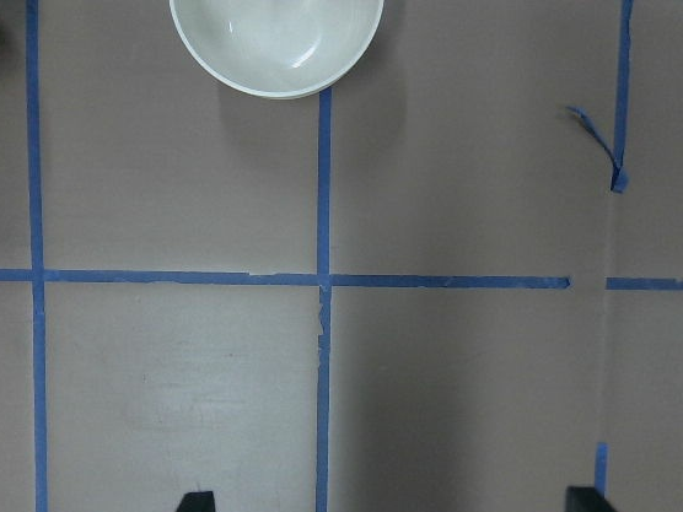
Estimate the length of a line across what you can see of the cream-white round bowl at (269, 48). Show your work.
True size ≈ 12.5 cm
Edges: (188, 49), (365, 49)
Size in pixels = 365 − 188 = 177 px
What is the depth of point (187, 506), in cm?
13.8
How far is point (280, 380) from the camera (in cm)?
48.7
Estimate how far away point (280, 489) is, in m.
0.494
